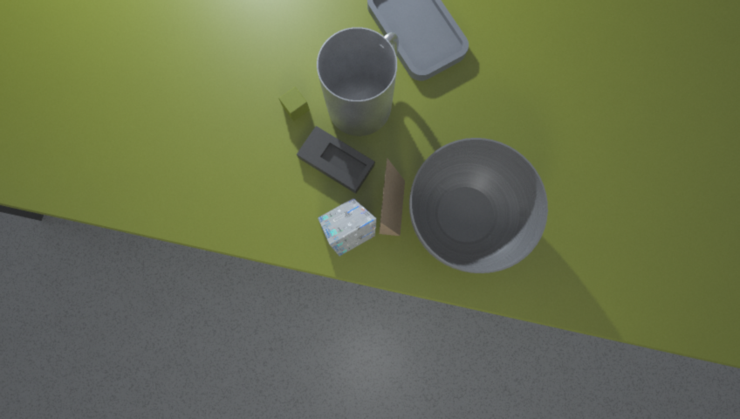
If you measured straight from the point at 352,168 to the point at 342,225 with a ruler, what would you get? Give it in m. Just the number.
0.12
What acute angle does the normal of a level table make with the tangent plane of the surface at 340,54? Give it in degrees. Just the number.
1
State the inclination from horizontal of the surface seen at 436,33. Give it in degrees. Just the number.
0
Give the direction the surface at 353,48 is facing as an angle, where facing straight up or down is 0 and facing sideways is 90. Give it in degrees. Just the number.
89
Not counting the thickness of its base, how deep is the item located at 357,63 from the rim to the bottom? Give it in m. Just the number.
0.10
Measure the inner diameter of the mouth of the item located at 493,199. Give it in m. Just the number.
0.14
